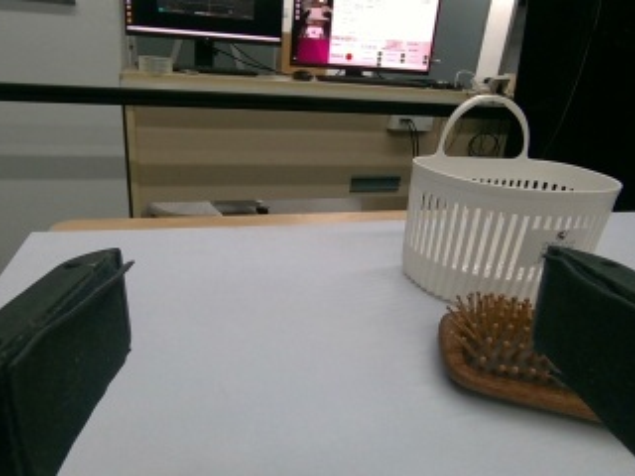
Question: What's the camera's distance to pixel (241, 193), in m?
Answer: About 1.5 m from the camera.

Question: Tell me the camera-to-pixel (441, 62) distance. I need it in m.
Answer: Somewhere near 4.6 m.

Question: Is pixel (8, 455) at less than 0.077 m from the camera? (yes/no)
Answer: yes

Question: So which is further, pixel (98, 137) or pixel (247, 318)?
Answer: Pixel (98, 137) is further.

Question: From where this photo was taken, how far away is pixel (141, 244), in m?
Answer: 0.4 m.

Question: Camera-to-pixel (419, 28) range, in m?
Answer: 1.8 m or so.

